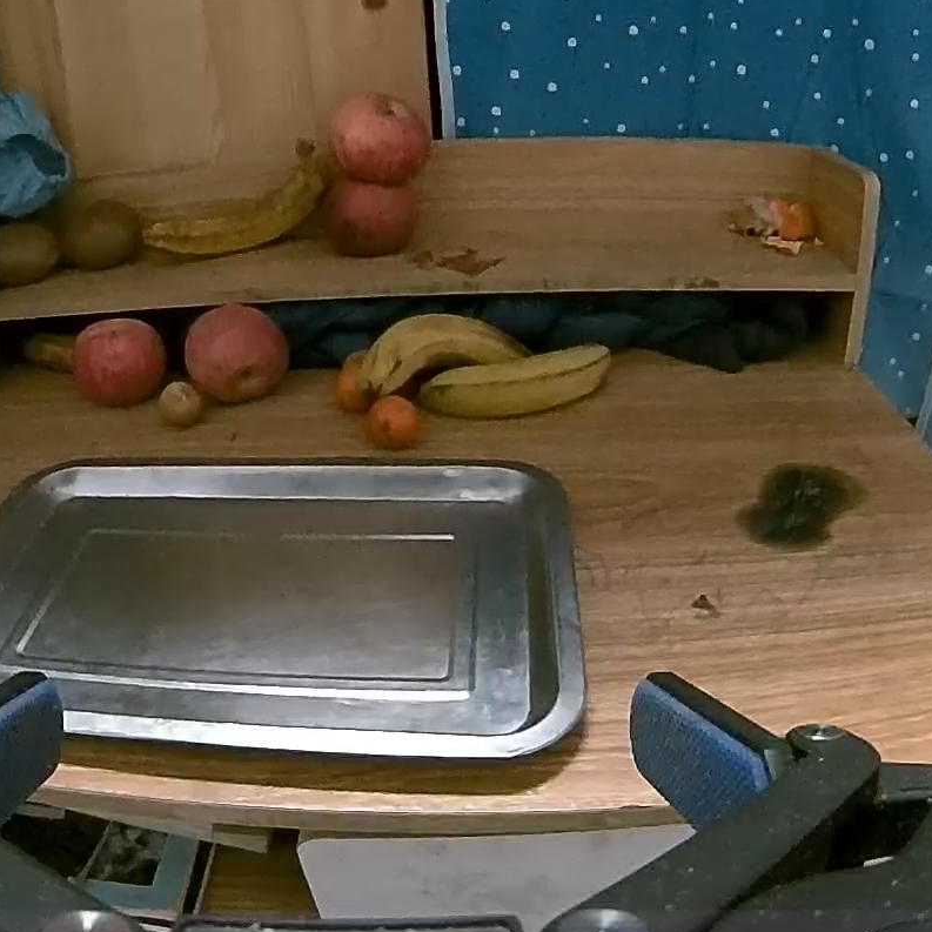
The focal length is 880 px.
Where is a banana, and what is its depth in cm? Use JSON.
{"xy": [254, 223], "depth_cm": 63.9}
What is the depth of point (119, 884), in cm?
42.0
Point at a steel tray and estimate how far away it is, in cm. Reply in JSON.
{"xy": [287, 605], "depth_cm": 41.1}
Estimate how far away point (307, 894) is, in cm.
41.9
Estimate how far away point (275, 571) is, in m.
0.43
